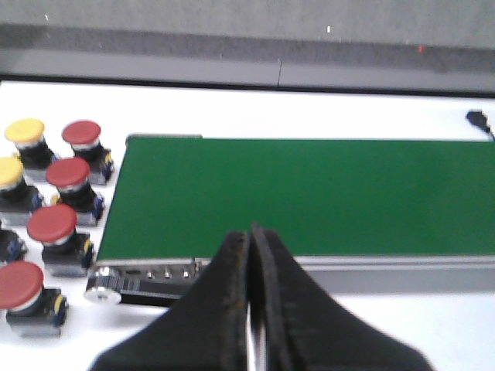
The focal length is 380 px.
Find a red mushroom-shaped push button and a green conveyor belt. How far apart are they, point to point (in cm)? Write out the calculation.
Red mushroom-shaped push button: pixel (21, 277), depth ≈ 28.2 cm
Green conveyor belt: pixel (336, 197), depth ≈ 36.0 cm
Difference across the image ≈ 25.6 cm
Depth difference = 36.0 - 28.2 = 7.8 cm
Total distance = √(difference across the image² + depth difference²) = √(25.6² + 7.8²) = 26.8 cm
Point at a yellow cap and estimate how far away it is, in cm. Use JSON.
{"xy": [26, 131], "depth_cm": 39.0}
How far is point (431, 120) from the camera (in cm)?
56.1
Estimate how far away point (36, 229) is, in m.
0.311
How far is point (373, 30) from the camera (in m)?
0.550
